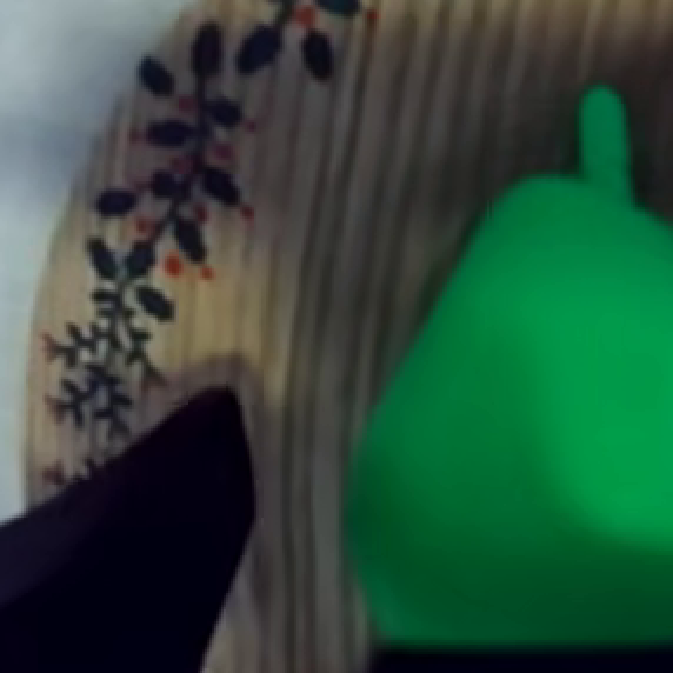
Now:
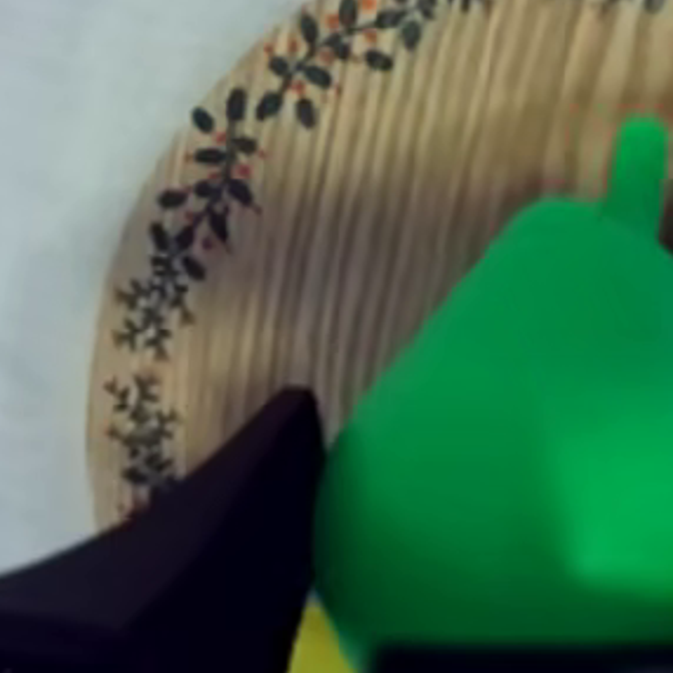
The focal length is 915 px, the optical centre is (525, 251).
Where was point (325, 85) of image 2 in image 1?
[349, 12]
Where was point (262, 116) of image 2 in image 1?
[249, 67]
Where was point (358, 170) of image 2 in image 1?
[407, 140]
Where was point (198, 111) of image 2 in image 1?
[149, 64]
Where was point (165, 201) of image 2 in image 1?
[109, 204]
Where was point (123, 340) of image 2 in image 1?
[67, 410]
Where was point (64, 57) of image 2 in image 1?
out of view
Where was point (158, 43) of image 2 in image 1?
out of view
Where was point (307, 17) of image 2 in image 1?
out of view
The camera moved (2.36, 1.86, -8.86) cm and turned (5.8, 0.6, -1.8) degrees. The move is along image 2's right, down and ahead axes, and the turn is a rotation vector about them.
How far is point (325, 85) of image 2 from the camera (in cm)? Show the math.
Match in image 1: (349, 12)
Lens distortion: too large to triangulate
Depth by eye ≈ 23.9 cm
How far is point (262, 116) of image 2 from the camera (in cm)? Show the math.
Match in image 1: (249, 67)
Lens distortion: too large to triangulate
Depth by eye ≈ 23.8 cm
